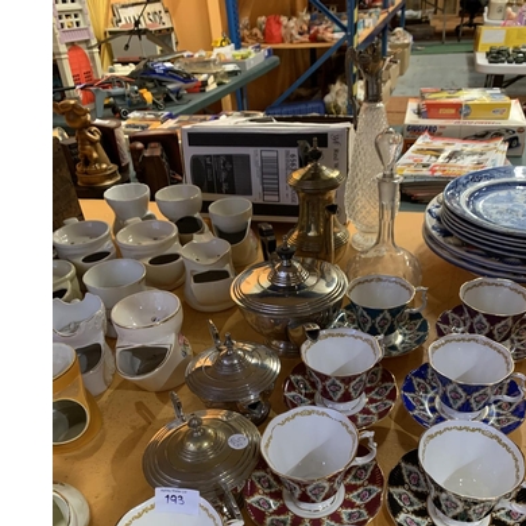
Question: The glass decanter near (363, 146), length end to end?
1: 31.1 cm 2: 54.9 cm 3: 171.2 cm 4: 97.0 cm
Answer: 1

